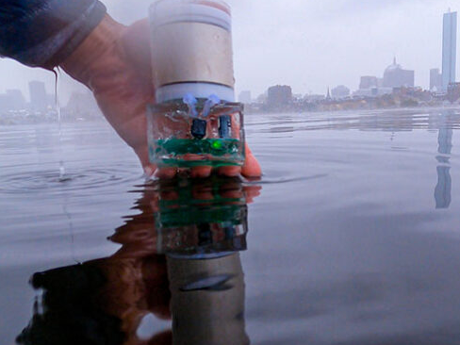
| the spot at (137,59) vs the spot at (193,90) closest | the spot at (193,90) |
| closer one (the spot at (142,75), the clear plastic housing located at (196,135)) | the clear plastic housing located at (196,135) |
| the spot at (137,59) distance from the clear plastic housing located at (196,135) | 10.7 cm |
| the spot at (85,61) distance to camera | 46.7 cm |
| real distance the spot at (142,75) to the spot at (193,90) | 9.1 cm |
